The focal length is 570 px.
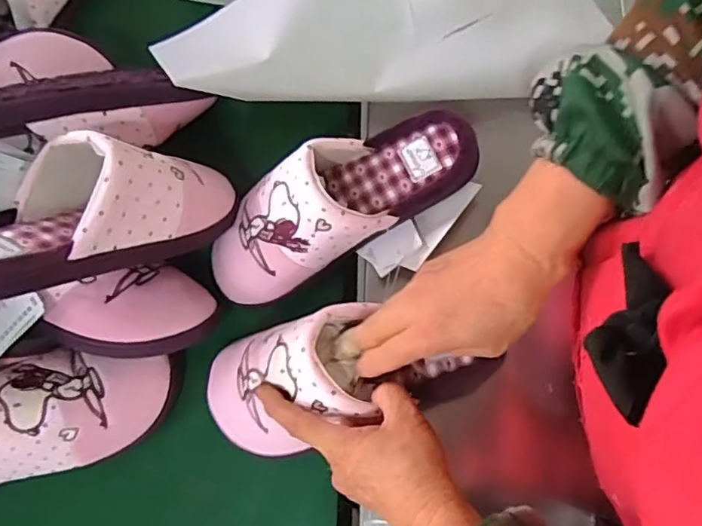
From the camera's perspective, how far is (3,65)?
0.483m

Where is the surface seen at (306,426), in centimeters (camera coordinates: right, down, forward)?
(-2.9, 11.0, 38.8)

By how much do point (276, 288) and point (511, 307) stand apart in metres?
0.214

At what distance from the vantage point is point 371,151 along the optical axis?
0.483 metres

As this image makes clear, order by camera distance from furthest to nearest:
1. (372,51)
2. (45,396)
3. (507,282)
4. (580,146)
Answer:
1. (372,51)
2. (45,396)
3. (507,282)
4. (580,146)

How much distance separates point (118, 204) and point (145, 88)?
4.56 inches

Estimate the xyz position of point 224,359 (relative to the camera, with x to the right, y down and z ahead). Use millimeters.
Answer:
(-101, 77, 470)

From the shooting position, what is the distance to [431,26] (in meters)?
0.502

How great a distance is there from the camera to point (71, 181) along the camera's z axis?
42.1 cm

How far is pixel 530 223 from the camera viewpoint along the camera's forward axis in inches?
12.73

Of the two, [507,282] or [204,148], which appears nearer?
[507,282]

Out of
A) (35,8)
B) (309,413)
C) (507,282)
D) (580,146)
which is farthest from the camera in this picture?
(35,8)

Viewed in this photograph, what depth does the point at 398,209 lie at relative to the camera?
1.501ft

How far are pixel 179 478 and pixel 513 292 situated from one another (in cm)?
33.4

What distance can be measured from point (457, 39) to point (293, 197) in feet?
0.696

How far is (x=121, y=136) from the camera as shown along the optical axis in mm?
452

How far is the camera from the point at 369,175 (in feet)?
1.563

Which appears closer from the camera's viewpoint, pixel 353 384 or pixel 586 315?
pixel 586 315

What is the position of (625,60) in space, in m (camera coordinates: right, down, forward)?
(0.136, -0.100, 0.275)

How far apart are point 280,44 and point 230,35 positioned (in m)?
0.049

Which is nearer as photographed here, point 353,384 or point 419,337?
point 419,337

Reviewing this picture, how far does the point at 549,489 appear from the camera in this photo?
0.478m

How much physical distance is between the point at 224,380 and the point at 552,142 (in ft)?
1.009
